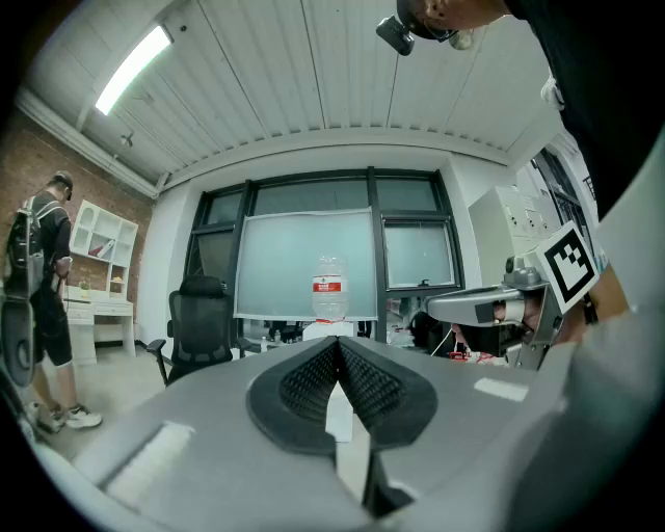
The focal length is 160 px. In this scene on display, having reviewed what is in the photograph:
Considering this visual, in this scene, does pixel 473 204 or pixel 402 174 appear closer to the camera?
pixel 473 204

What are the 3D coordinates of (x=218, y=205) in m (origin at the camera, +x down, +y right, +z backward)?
(-0.891, -1.779, -2.030)

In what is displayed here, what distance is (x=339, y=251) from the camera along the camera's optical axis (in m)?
1.655

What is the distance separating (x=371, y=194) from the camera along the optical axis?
1663mm

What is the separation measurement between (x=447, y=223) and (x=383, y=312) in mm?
1239

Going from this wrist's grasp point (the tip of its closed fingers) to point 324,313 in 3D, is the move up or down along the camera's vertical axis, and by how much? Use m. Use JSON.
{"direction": "down", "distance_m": 0.258}

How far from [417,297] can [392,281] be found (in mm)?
369

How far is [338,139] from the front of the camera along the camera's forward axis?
4.901 feet

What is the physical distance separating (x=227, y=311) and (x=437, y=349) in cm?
178.6

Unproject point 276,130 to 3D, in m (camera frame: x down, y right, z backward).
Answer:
(-1.564, -0.672, -1.466)

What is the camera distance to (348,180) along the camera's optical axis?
1893 mm

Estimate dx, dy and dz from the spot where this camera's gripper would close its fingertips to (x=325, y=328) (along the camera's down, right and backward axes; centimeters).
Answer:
(33.9, -5.7, -77.9)

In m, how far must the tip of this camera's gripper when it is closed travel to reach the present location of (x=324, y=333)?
0.817

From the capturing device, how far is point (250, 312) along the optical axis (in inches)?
64.12

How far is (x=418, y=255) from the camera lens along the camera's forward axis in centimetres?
156.8

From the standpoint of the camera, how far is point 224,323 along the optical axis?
1.083m

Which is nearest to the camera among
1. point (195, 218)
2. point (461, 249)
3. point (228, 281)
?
point (461, 249)

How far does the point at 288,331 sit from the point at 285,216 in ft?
4.396

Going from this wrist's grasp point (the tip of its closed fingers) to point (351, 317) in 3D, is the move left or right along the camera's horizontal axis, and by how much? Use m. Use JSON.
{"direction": "right", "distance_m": 0.170}

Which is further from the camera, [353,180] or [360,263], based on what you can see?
[353,180]

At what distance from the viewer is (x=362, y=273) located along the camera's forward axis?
1.594m

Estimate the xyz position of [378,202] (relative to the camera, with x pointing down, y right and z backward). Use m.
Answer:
(-0.668, 0.491, -1.626)

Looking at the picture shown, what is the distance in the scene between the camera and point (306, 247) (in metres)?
1.697

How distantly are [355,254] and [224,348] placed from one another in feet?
4.877

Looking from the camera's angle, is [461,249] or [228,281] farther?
[228,281]

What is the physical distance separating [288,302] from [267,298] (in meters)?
0.252

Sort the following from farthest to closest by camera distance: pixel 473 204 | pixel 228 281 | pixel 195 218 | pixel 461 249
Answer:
pixel 195 218 → pixel 228 281 → pixel 461 249 → pixel 473 204
